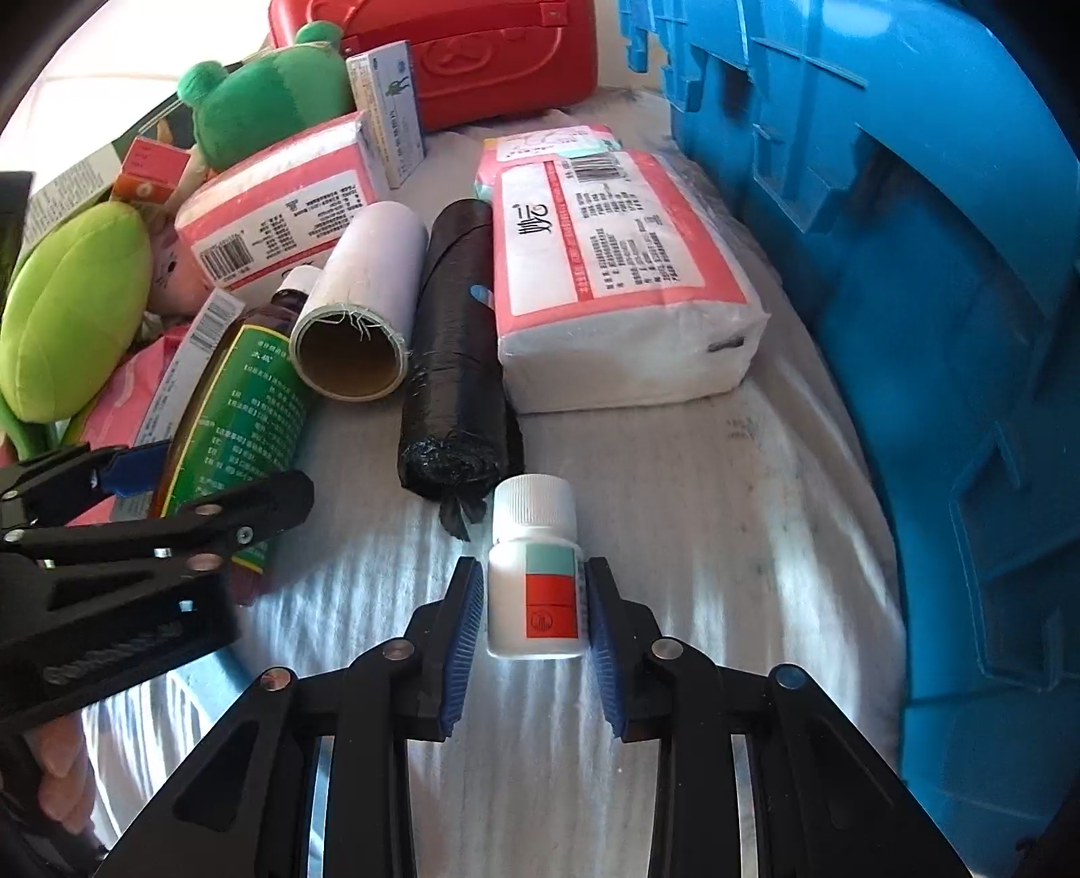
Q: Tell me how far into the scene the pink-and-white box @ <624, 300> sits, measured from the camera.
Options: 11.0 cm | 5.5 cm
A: 11.0 cm
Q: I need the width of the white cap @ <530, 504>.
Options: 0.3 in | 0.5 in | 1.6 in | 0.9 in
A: 0.9 in
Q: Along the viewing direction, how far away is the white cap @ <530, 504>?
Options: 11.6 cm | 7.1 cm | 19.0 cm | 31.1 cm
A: 11.6 cm
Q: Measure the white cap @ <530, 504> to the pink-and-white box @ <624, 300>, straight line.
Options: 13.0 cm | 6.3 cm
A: 6.3 cm
